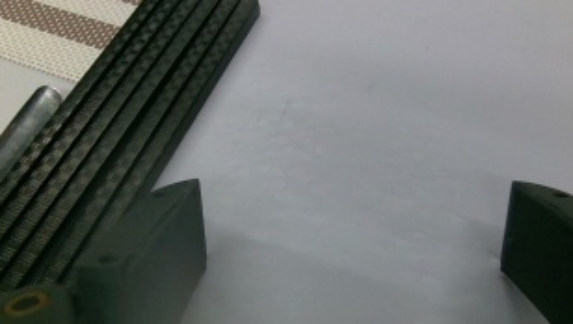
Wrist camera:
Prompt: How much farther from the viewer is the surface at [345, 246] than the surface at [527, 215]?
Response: Just about 29 mm.

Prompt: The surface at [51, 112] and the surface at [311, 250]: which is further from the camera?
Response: Probably the surface at [51, 112].

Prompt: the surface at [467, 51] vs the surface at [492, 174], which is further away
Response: The surface at [467, 51] is the farther one.

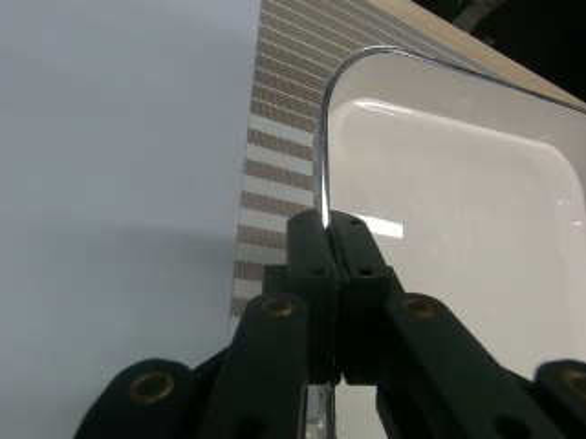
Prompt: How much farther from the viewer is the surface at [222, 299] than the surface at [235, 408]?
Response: Just about 184 mm.

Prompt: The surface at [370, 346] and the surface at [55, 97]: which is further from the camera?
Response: Probably the surface at [55, 97].

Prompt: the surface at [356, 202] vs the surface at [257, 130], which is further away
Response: The surface at [257, 130] is the farther one.

